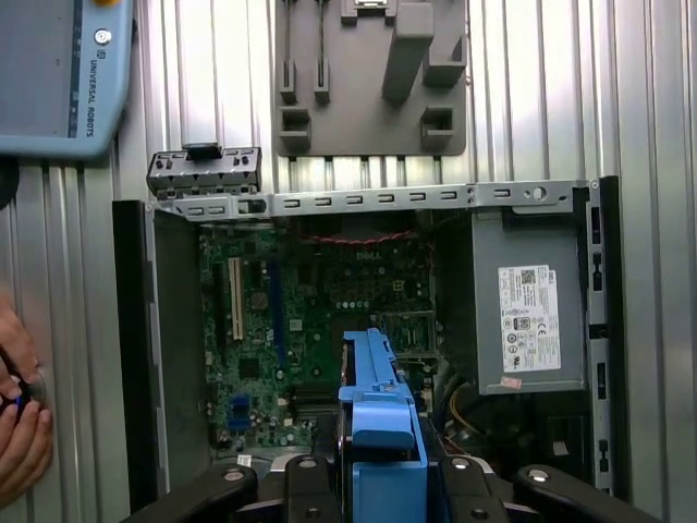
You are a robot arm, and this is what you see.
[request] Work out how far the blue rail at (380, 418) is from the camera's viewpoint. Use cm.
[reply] I'd estimate 12.0 centimeters.
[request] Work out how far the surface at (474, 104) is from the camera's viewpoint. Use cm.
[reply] I'd estimate 47.6 centimeters.
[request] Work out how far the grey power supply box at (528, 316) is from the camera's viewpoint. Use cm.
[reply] I'd estimate 31.8 centimeters.
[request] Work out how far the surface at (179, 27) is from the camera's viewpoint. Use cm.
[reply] I'd estimate 47.7 centimeters.
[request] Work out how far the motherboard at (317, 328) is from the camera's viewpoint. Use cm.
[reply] I'd estimate 46.0 centimeters.
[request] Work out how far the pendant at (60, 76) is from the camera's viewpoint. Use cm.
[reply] I'd estimate 44.5 centimeters.
